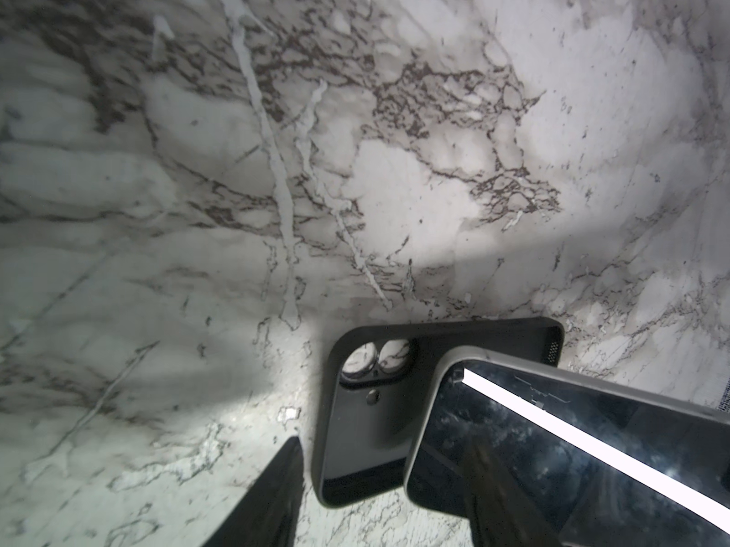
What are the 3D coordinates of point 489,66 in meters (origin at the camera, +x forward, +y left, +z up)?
(0.125, -0.052, 0.079)

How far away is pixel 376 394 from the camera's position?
134 mm

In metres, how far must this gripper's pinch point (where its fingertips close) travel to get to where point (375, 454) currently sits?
0.06

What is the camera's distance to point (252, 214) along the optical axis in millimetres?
98

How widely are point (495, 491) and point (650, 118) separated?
23.8 centimetres

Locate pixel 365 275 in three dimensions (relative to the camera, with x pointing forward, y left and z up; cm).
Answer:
(12.0, -0.1, -0.1)

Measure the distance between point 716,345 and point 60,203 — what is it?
0.62 meters

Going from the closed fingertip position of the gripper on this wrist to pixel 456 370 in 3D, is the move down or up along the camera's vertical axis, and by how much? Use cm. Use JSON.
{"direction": "up", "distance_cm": 1.8}

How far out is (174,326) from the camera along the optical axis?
94 millimetres

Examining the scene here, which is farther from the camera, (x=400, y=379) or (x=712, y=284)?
(x=712, y=284)

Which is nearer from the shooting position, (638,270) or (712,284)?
(638,270)

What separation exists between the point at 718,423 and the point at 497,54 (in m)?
0.17

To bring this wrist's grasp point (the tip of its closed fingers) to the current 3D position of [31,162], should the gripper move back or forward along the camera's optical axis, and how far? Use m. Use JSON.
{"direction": "back", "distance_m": 0.018}

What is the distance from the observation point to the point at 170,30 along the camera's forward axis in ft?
0.27

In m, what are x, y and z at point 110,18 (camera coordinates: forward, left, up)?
(0.076, 0.059, 0.055)

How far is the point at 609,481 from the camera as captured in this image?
0.12 meters

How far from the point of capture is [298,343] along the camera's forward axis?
0.11 meters

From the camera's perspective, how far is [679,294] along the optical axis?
0.27 metres

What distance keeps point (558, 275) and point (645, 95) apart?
116mm

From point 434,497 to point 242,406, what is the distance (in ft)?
0.28

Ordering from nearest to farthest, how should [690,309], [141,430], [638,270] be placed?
1. [141,430]
2. [638,270]
3. [690,309]

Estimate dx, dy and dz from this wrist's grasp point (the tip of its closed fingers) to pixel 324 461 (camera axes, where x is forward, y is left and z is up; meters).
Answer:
(0.034, 0.021, -0.020)

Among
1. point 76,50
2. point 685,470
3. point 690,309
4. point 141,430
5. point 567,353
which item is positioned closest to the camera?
point 76,50

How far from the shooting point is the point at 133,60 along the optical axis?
0.08 metres

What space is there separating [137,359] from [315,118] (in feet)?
0.28

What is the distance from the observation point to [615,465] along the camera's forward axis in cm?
11.9
